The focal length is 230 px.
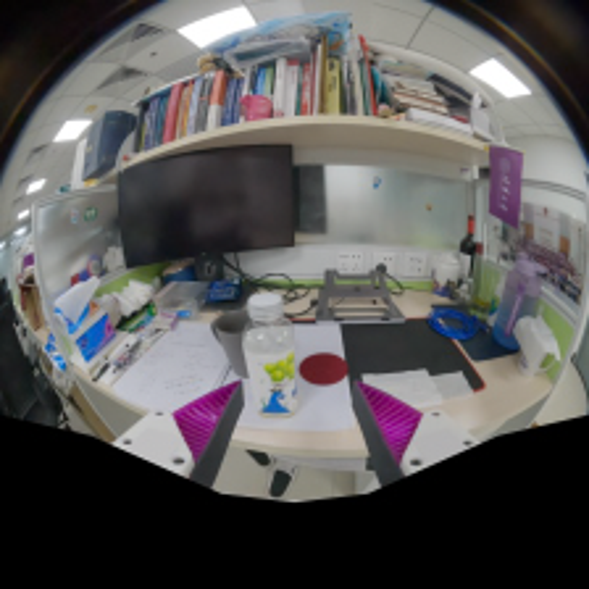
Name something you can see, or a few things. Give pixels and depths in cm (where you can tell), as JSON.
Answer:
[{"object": "dark monitor", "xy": [206, 203], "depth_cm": 58.7}, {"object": "purple poster", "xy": [506, 190]}, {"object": "black mat", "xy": [400, 345], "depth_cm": 44.7}, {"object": "white table", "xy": [316, 437], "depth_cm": 26.6}, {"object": "plastic bottle", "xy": [269, 356], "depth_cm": 24.0}]

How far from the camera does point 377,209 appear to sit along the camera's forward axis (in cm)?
67.6

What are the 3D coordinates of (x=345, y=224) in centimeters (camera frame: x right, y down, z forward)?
(16.1, -22.1, 70.8)

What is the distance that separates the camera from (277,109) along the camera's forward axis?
1.406 ft

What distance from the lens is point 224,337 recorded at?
33.4 cm

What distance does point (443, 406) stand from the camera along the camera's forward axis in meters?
0.28

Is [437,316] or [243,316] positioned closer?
[243,316]

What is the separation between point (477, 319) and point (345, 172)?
0.59m

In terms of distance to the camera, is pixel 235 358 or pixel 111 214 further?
pixel 111 214

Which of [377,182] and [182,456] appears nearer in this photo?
[182,456]

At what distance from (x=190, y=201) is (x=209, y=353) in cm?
42.7

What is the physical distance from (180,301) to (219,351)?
228 mm

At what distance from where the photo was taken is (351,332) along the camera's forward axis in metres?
0.51

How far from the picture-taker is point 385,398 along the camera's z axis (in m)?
0.11

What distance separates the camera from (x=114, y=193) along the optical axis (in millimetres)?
497

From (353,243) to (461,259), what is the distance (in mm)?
386

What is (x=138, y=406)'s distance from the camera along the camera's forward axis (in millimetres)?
291

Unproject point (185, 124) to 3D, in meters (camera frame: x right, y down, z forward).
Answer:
(-0.317, -0.482, 0.460)
